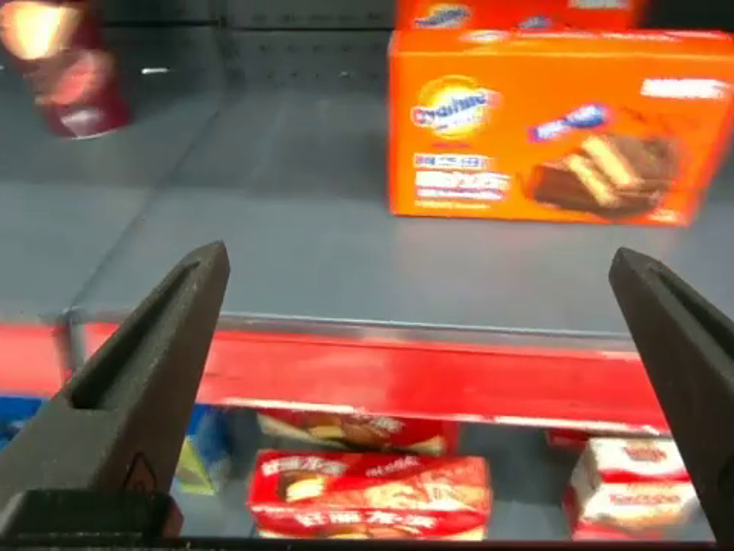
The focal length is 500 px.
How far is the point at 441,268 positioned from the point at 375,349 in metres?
0.06

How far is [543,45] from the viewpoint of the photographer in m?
0.25

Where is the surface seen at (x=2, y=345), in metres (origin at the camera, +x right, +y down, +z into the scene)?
(-0.196, 0.037, 0.276)

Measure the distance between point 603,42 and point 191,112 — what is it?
33.9 centimetres

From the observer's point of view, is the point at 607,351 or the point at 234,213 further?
the point at 234,213

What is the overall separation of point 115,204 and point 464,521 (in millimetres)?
417

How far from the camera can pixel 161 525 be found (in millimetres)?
63

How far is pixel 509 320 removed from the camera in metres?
0.25

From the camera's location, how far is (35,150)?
414 millimetres

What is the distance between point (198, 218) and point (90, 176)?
11.2cm

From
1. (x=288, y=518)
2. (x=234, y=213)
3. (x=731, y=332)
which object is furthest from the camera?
(x=288, y=518)

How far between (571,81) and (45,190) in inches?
14.06

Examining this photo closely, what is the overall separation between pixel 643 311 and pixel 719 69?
20.1 cm

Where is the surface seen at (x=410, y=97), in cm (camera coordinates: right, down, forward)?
(2.4, -9.6, 26.7)

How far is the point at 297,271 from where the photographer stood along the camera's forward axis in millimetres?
288

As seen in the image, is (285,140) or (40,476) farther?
(285,140)

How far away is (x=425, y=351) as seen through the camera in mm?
249

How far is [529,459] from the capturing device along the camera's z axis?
2.006ft

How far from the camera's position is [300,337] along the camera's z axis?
0.26 metres

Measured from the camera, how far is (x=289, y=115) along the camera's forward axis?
1.410ft

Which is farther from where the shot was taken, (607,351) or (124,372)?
(607,351)

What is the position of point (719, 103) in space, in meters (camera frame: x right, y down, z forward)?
(0.178, -0.087, 0.243)

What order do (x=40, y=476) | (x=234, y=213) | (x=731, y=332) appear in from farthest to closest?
(x=234, y=213)
(x=731, y=332)
(x=40, y=476)
